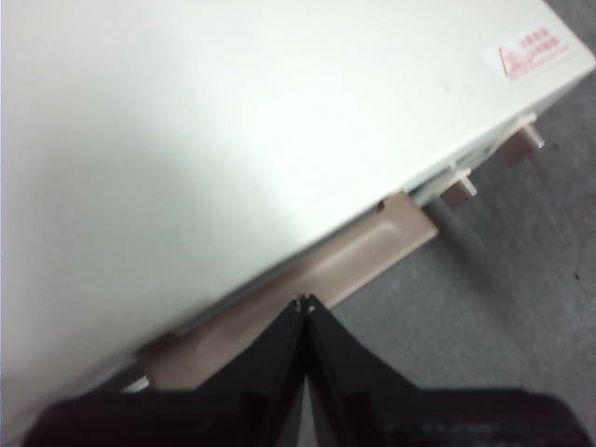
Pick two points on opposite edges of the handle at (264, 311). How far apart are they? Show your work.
Real size: about 13.4 cm
Endpoints: (151, 382), (423, 213)
Size in the image = sqrt((423 - 151)^2 + (382 - 213)^2) = 320 px
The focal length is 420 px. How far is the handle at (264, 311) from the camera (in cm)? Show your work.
Depth = focal length * real size / size in the image = 420 * 13.4 / 320 = 17.6 cm
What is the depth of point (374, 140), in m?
0.193
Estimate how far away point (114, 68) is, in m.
0.181
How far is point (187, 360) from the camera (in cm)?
16.0
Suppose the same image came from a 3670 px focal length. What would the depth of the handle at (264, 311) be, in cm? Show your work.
Depth = focal length * real size / size in the image = 3670 * 13.4 / 320 = 153.7 cm
